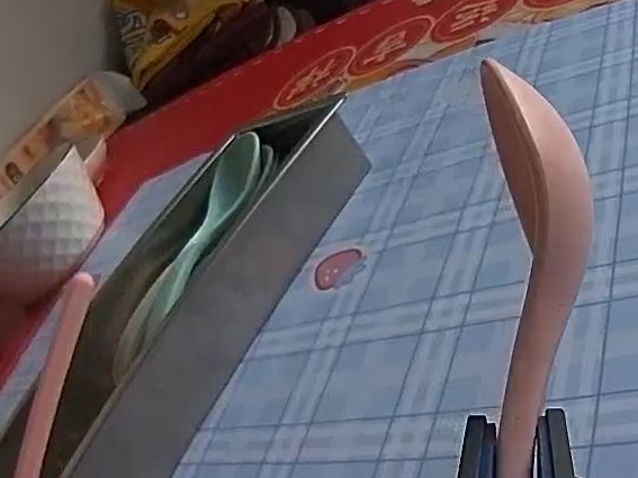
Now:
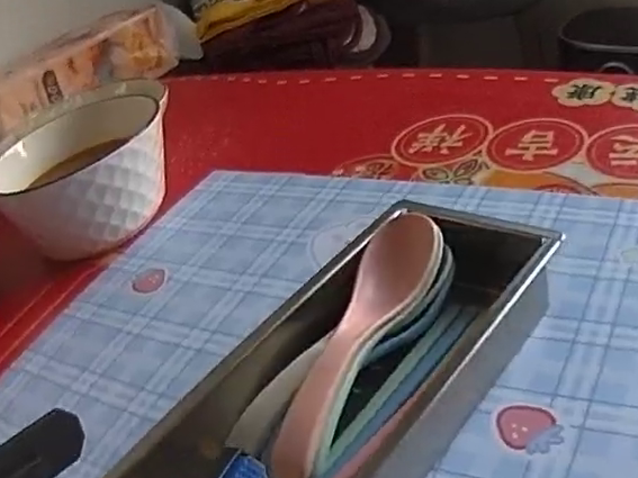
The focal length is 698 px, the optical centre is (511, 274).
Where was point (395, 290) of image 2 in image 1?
[232, 199]
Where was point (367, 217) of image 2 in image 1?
hidden
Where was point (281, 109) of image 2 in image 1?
[198, 113]
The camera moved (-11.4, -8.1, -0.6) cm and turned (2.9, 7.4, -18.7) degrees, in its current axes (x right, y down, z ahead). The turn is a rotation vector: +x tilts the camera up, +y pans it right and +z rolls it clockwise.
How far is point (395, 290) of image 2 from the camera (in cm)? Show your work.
In image 1: (232, 199)
Lens distortion: too large to triangulate
Estimated depth ~ 31.6 cm
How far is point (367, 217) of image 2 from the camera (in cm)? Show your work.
In image 1: hidden, so can't triangulate
Estimated depth ~ 43.1 cm
